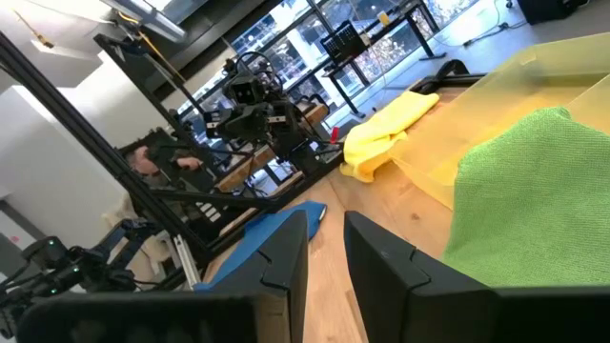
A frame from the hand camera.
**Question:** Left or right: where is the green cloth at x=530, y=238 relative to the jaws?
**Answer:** right

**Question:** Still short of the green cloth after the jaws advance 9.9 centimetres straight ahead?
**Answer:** Yes.

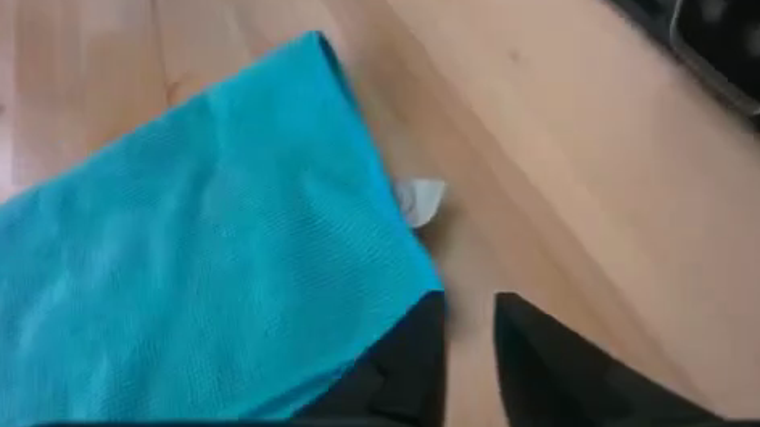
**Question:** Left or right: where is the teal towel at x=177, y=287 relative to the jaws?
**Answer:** left

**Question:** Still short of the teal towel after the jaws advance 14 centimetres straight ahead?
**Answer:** No.

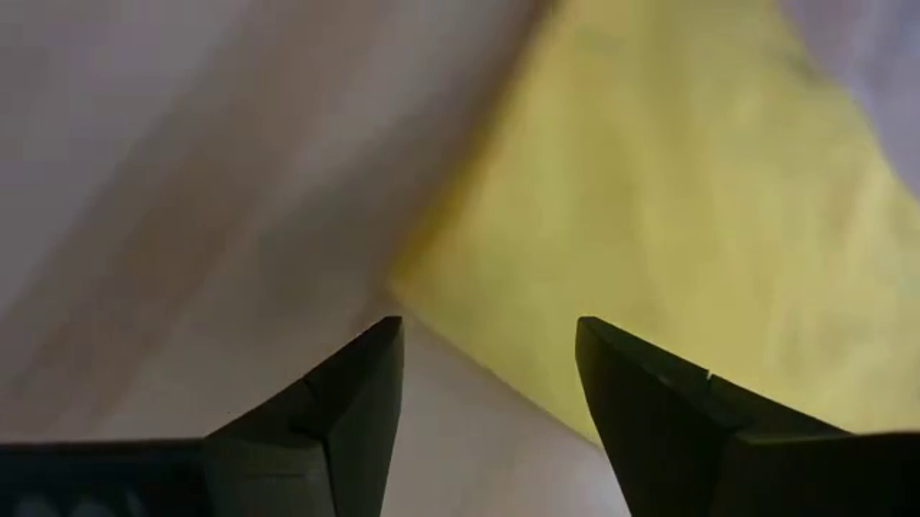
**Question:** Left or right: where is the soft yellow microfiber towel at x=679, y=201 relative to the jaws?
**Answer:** right

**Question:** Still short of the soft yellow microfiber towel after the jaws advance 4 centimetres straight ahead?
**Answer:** Yes.

